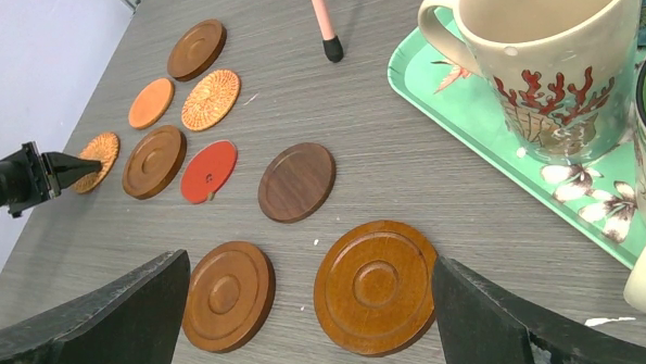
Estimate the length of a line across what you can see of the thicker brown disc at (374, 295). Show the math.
Actual size ≈ 10.9 cm
Edges: (372, 356), (377, 221)
Size in the image = √((377 - 372)² + (356 - 221)²) = 135 px
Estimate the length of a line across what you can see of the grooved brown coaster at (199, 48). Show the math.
Actual size ≈ 10.6 cm
Edges: (171, 76), (222, 25)
Size in the image = √((222 - 171)² + (76 - 25)²) = 72 px
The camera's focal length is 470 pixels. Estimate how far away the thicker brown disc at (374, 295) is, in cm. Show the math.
Depth = focal length × actual size / size in the image = 470 × 10.9 / 135 = 37.9 cm
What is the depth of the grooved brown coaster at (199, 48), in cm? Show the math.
Depth = focal length × actual size / size in the image = 470 × 10.6 / 72 = 69.2 cm
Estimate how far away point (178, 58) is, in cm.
71.3
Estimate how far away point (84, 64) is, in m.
0.923
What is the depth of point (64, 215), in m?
0.706
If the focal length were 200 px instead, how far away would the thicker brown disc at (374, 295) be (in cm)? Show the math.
Depth = focal length × actual size / size in the image = 200 × 10.9 / 135 = 16.1 cm
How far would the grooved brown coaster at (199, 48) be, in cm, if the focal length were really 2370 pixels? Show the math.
Depth = focal length × actual size / size in the image = 2370 × 10.6 / 72 = 348.9 cm
